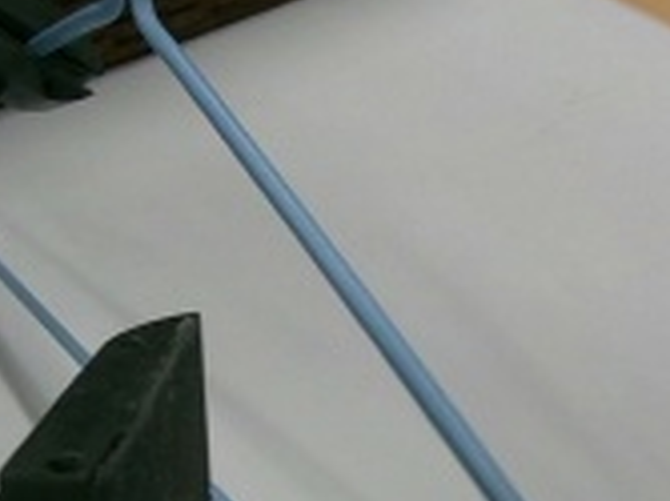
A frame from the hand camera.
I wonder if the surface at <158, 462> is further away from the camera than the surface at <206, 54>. No.
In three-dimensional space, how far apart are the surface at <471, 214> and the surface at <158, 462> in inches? 12.0 inches.
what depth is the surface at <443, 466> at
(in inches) 11.1 inches.
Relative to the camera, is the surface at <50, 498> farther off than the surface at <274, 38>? No.
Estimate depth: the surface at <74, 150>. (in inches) 16.5 inches.
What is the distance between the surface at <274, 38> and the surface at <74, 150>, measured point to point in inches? 5.2 inches.
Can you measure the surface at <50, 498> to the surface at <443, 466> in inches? 9.0 inches.
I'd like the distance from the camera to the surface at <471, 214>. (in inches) 14.7 inches.
